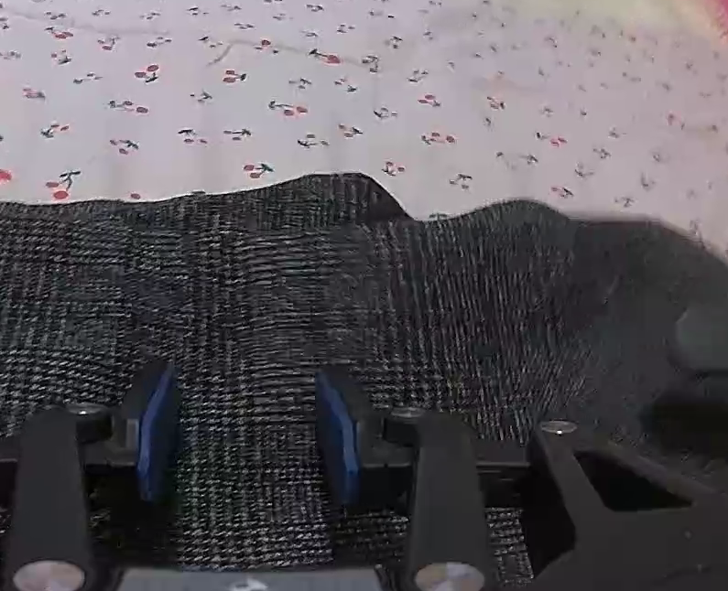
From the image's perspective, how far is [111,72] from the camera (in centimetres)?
31.8

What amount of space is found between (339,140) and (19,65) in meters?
0.17

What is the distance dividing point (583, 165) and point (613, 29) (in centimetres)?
30.3

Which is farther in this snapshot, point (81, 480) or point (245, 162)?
point (245, 162)

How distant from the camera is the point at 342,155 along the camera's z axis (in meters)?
0.31

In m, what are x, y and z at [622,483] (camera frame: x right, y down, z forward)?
(0.036, 0.026, 0.087)

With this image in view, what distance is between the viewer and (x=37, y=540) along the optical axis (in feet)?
0.21

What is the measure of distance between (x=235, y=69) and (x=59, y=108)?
0.11 meters

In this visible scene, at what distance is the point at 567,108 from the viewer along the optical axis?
0.42 metres

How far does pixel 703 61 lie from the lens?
597 mm

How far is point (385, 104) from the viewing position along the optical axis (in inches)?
14.26

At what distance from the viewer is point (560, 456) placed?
0.293ft

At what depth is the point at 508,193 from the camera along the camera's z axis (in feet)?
1.06

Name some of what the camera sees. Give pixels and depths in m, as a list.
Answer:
- bed cover (151, 24): 0.370 m

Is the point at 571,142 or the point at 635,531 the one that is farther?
the point at 571,142

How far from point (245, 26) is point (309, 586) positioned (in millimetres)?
392

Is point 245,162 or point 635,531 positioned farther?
point 245,162

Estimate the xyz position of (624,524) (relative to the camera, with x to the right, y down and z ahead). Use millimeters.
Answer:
(31, 27, 73)
